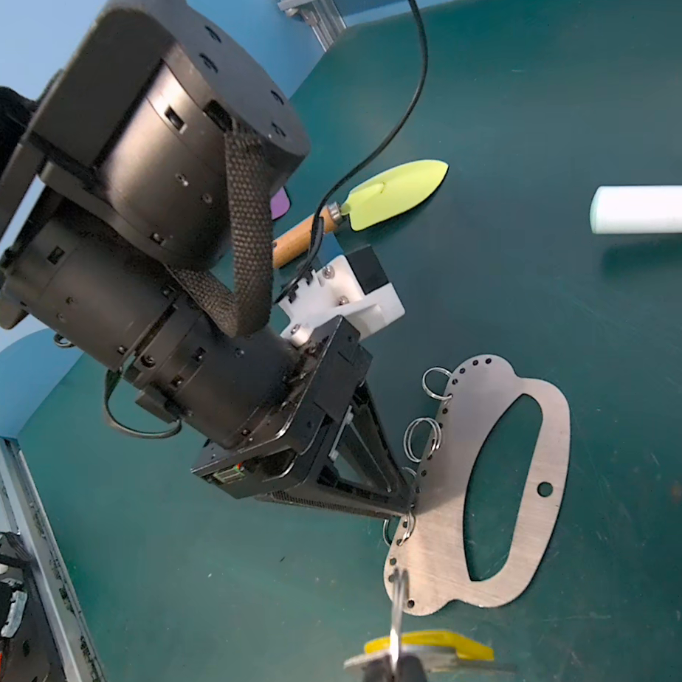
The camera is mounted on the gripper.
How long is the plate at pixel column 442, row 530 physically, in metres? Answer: ~0.124 metres
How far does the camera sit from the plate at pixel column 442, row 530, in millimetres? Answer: ~274 millimetres
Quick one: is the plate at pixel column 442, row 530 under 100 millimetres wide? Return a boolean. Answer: true
